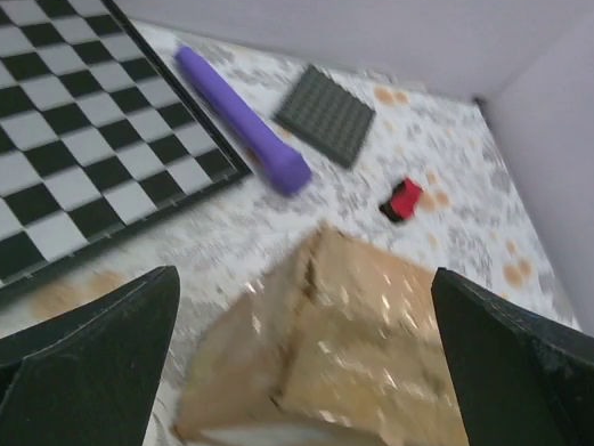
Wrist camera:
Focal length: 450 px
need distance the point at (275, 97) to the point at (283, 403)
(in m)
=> As the crow flies, the point at (275, 97) to the point at (283, 403) is 0.486 metres.
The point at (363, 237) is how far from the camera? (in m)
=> The distance from the camera to the point at (363, 237) is 0.567 metres.
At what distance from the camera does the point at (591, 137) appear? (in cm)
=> Seen from the camera, the point at (591, 137) lies at a depth of 71.2 centimetres.
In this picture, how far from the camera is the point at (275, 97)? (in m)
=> The distance between the lens and the point at (275, 97) is 0.618 metres.
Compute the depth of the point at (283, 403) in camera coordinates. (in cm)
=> The camera sees the point at (283, 403) at a depth of 20.4 centimetres.
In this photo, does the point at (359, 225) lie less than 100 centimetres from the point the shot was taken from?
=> Yes
